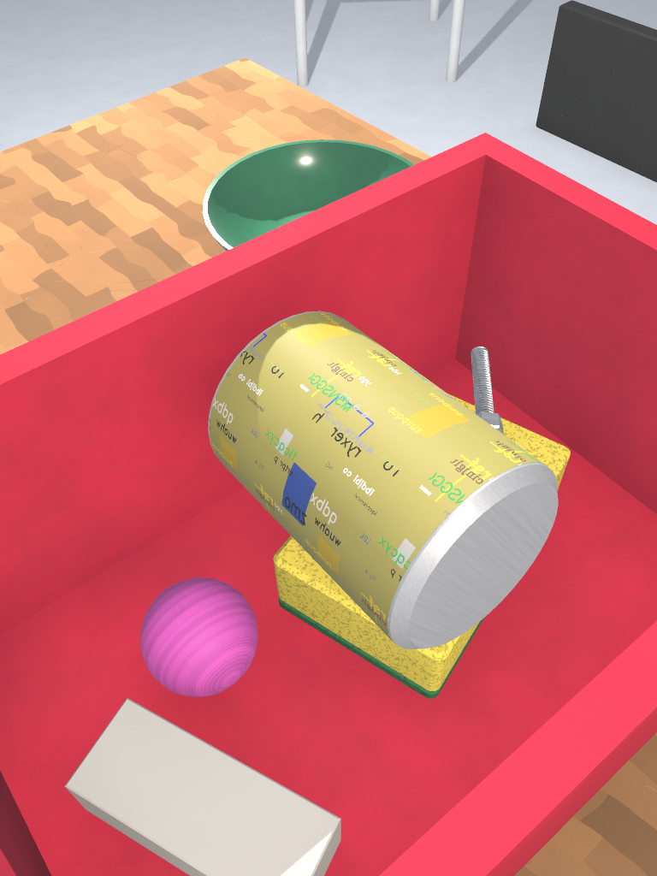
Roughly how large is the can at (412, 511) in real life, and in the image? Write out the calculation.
Real span ≈ 12.5 cm
Edge pixels: (224, 375), (514, 586)
Span in the image = sqrt((514 - 224)^2 + (586 - 375)^2) = 359 px
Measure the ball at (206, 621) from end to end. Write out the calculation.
Real span ≈ 4.1 cm
Edge pixels: (172, 691), (225, 584)
Span in the image = sqrt((225 - 172)^2 + (691 - 584)^2) = 119 px
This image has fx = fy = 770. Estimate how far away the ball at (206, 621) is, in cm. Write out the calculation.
Distance = focal length * real span / span in the image = 770 * 4.1 / 119 = 26.5 cm
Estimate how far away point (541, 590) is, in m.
0.321
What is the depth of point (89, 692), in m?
0.295
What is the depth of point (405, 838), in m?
0.261
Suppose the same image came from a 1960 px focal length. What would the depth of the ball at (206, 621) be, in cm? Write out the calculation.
Distance = focal length * real span / span in the image = 1960 * 4.1 / 119 = 67.5 cm
